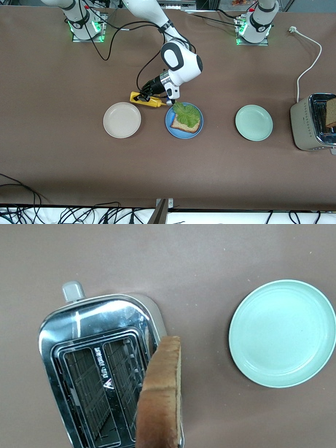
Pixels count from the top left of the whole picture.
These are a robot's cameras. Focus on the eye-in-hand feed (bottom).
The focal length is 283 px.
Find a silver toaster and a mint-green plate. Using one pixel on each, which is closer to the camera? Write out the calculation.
Silver toaster: at (87, 386), depth ≈ 36.4 cm
Mint-green plate: at (283, 332), depth ≈ 52.9 cm
Comparison: 36.4 < 52.9
Answer: silver toaster
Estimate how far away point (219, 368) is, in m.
0.547
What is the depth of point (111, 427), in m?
0.378
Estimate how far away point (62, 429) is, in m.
0.569
